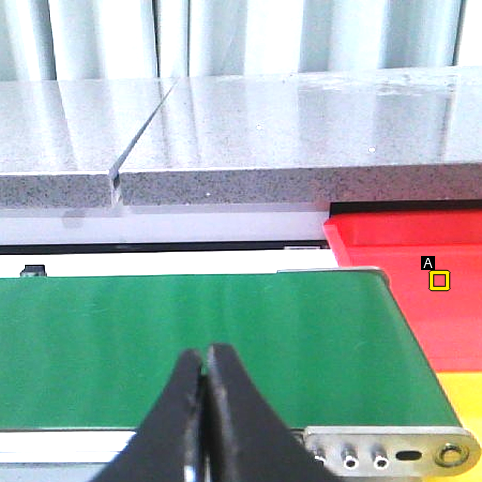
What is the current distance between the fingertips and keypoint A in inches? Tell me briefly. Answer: Straight-line range from the fingertips to keypoint A: 17.2 in.
